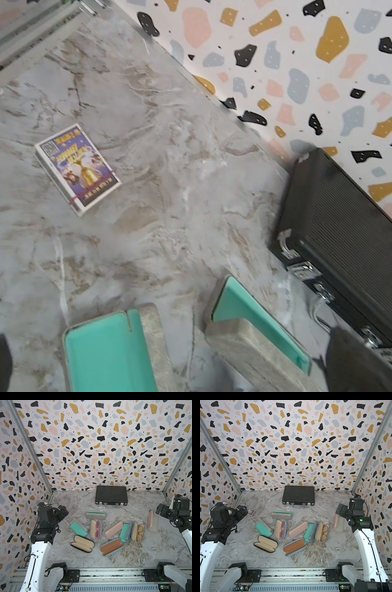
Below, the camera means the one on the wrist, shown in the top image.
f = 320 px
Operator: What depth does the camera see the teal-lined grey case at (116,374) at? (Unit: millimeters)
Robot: About 312mm
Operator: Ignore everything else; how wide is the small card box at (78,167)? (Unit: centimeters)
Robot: About 6.1cm
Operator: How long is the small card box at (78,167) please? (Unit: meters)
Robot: About 0.087m
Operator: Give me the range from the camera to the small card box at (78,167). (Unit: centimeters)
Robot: About 36.3cm
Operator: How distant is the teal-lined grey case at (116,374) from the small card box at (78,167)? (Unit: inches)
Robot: About 7.9in
